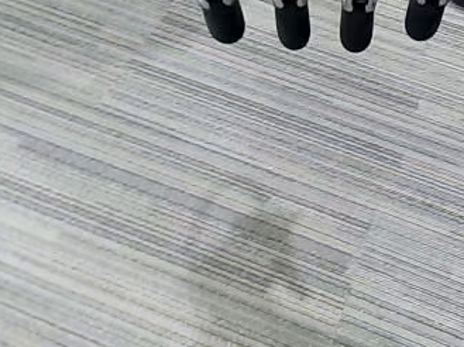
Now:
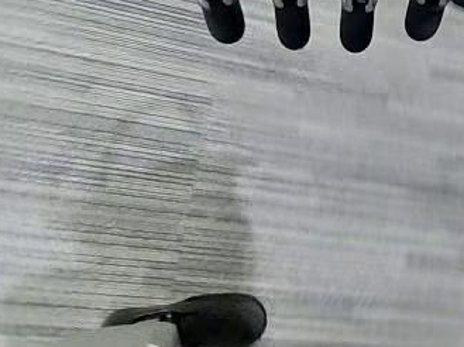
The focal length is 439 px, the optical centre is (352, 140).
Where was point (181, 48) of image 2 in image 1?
[352, 174]
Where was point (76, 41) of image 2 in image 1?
[269, 157]
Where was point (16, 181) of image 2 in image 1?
[199, 275]
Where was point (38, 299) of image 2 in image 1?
out of view
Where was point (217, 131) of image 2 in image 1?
[373, 259]
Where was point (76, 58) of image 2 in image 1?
[267, 172]
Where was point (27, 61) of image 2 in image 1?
[229, 169]
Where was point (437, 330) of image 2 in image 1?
out of view
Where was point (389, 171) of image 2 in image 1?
out of view
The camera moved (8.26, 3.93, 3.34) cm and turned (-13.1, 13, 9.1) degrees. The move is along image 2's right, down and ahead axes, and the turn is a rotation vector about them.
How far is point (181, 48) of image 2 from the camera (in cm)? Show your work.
In image 1: (352, 174)
Lens distortion: small
Without the rotation = (352, 174) rotated by (13.1, -13, -9.1) degrees = (248, 80)
Shift in x = 248 - 181 = 67 px
Pixels from centre = 248 - 352 = -104 px
Depth = (focal length * move right - pixels from centre * move ahead) / shift = (439 * 8.26 - (-104) * 3.34) / 67 = (3626.14 - (-347.36)) / 67 = 3973.5 / 67 = 59.3 cm
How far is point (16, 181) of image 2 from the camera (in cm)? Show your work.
In image 1: (199, 275)
Lens distortion: small
Without the rotation = (199, 275) rotated by (13.1, -13, -9.1) degrees = (105, 211)
Shift in x = 105 - 16 = 89 px
Pixels from centre = 105 - 352 = -247 px
Depth = (focal length * move right - pixels from centre * move ahead) / shift = (439 * 8.26 - (-247) * 3.34) / 89 = (3626.14 - (-824.98)) / 89 = 4451.12 / 89 = 50.0 cm
